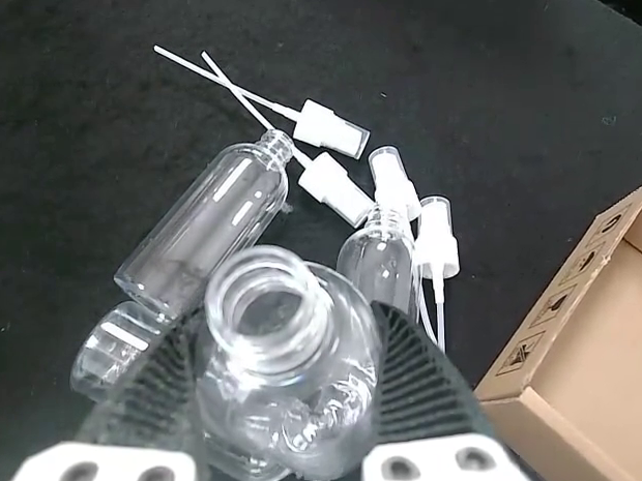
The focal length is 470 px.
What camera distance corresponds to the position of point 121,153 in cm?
25.2

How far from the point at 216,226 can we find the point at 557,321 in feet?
0.514

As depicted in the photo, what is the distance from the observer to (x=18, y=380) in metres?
0.209

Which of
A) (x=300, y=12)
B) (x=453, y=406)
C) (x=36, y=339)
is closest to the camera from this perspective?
(x=453, y=406)

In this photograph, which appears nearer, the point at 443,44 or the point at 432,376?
the point at 432,376

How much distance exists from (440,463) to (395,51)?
270 millimetres

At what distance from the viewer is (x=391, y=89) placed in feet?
0.936

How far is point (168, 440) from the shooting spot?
0.282 feet

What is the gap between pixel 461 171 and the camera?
273 mm

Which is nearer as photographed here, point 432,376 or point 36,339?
point 432,376

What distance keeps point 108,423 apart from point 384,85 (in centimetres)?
25.0

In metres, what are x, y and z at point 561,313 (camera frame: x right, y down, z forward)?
(0.106, 0.032, 0.209)

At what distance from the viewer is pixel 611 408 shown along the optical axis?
24.1cm

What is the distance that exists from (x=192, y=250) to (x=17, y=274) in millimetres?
90

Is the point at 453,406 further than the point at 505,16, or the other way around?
the point at 505,16

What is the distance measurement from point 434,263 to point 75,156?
7.75 inches

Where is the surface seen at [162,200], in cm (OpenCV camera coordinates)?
(-8.4, -2.1, 24.6)

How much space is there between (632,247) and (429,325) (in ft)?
0.447

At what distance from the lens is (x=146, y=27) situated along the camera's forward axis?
0.282 metres

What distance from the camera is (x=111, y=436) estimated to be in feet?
0.271

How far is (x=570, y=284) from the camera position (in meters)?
0.227

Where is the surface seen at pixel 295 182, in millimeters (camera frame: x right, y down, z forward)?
(-14, -32, 256)

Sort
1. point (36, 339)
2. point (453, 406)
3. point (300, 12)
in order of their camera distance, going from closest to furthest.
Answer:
1. point (453, 406)
2. point (36, 339)
3. point (300, 12)
